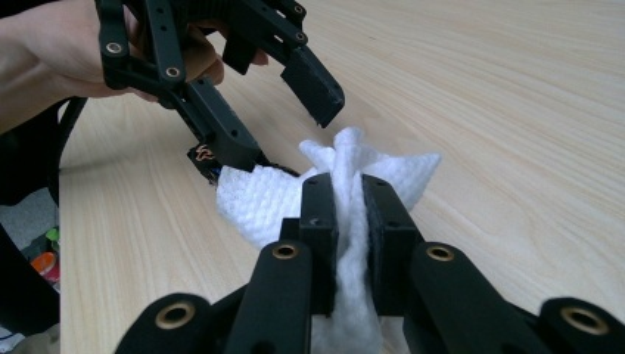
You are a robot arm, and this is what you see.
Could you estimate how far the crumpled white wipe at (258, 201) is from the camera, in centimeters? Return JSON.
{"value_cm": 9.7}
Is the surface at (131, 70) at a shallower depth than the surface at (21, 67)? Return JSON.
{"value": true}
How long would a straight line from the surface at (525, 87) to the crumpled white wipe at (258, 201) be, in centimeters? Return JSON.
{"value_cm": 24.6}
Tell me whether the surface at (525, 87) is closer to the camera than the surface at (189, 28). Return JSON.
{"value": false}
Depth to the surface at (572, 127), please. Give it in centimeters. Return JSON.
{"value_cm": 20.9}
